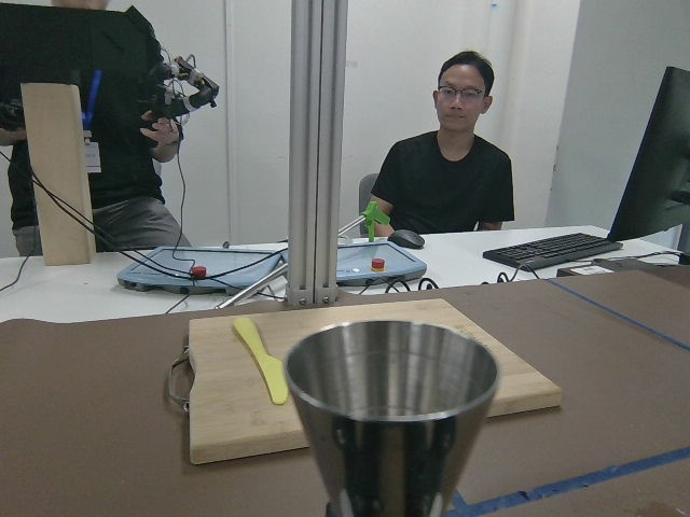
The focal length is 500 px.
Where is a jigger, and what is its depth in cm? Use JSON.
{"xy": [391, 395], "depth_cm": 14.6}
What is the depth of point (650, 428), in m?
0.440
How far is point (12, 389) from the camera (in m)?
0.462
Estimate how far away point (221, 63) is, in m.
2.329
